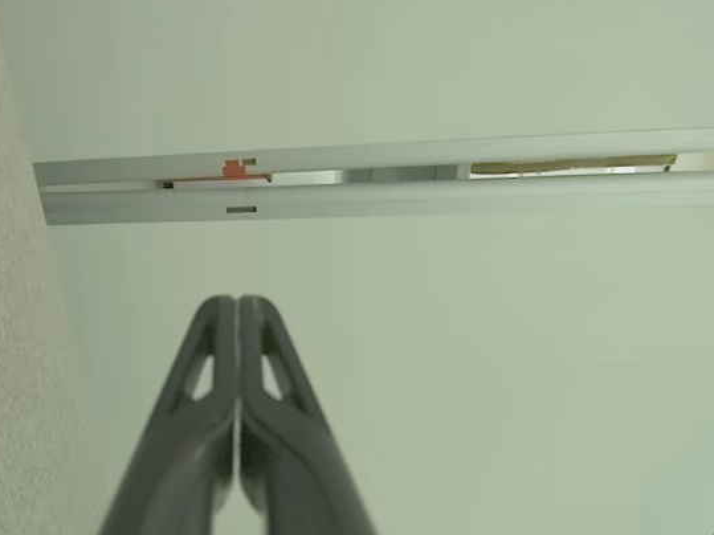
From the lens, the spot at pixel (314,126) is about 0.726m away.
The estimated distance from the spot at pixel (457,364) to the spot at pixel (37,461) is 0.635m.
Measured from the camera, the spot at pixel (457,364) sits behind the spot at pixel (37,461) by 0.550m.
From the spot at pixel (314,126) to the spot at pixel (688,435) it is 0.688m.
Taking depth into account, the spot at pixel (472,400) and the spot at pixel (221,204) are 0.446m apart.
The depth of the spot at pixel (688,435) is 0.996m.
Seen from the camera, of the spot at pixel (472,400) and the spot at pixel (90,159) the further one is the spot at pixel (472,400).
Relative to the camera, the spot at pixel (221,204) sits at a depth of 0.749m.
